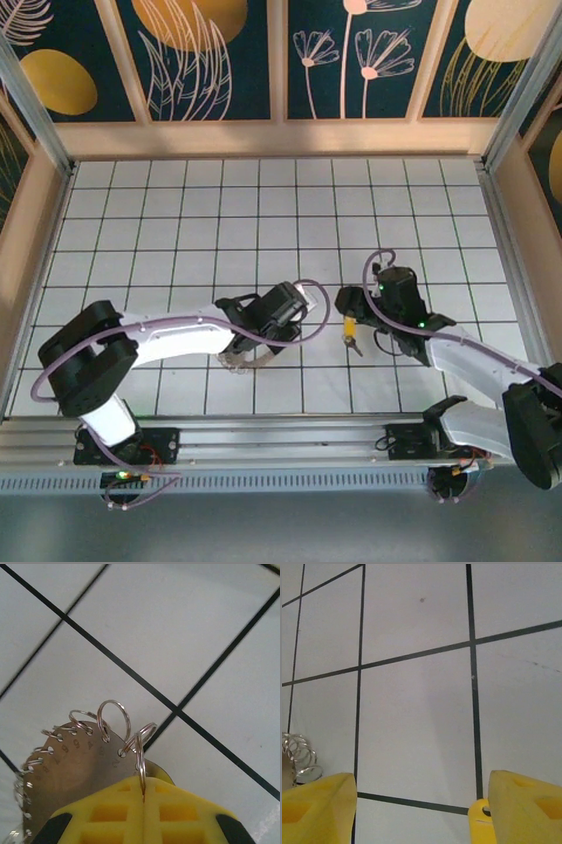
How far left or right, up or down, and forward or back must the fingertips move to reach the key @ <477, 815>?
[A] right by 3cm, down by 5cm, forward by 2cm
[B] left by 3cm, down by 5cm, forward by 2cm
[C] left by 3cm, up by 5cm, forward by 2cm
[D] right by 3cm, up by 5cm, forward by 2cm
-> [A]
